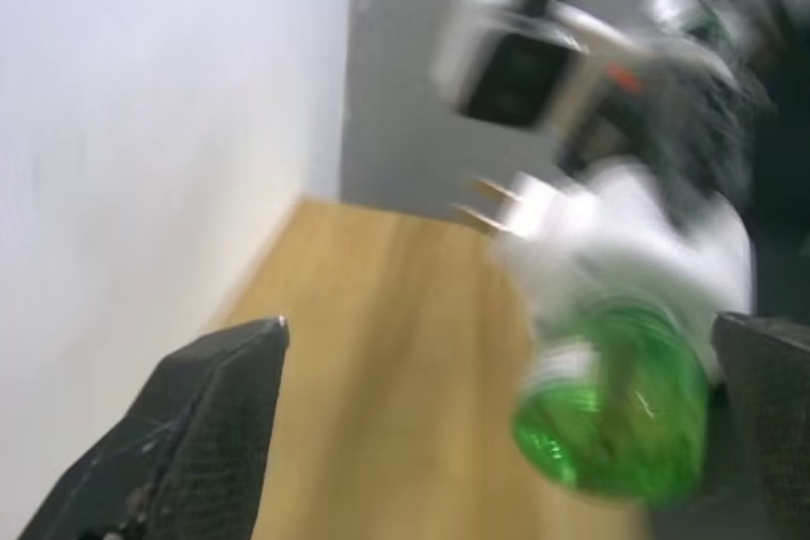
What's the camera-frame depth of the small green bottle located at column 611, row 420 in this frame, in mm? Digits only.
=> 137
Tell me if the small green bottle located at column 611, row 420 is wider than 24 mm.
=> Yes
